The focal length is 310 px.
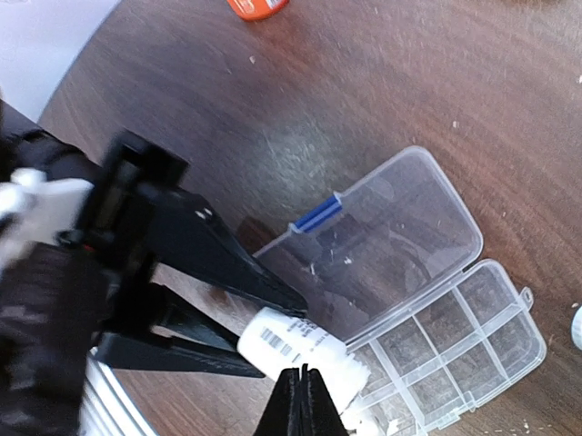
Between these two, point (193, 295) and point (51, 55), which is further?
point (51, 55)

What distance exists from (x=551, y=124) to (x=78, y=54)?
594 mm

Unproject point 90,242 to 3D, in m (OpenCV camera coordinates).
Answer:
(-0.074, 0.010, 0.094)

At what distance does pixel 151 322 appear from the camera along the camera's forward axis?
0.416 feet

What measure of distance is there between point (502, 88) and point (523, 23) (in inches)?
2.86

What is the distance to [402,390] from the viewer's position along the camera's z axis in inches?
5.71

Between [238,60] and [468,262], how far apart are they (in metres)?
0.223

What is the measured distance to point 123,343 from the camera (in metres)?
0.100

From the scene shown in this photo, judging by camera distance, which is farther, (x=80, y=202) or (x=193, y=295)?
(x=193, y=295)

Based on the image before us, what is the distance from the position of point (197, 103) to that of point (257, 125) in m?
0.067

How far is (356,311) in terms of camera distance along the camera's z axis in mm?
164

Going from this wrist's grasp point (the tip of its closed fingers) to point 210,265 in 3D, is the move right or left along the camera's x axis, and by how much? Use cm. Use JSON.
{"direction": "left", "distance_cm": 3.3}

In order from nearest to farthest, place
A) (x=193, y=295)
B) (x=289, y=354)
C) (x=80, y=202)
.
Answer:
1. (x=80, y=202)
2. (x=289, y=354)
3. (x=193, y=295)

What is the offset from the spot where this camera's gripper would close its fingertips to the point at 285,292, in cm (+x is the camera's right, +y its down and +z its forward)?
(-0.6, -2.2, 3.6)

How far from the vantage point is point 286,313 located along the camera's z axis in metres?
0.128

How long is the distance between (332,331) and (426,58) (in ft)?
0.605

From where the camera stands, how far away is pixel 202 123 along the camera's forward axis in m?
0.229

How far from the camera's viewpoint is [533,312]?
13.0 centimetres

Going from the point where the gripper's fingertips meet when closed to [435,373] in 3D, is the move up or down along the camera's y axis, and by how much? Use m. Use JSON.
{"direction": "down", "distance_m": 0.032}

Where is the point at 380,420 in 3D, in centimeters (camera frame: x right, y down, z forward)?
(4.9, 11.6, 14.4)

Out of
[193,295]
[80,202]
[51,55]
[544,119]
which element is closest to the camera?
[80,202]

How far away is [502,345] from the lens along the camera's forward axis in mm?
131

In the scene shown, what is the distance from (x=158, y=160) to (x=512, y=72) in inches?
8.48

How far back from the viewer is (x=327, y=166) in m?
0.186

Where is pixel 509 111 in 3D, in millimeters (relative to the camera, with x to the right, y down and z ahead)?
(133, -65, 152)

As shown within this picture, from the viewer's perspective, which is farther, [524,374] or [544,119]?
[544,119]

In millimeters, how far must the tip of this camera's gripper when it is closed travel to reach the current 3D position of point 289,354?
25
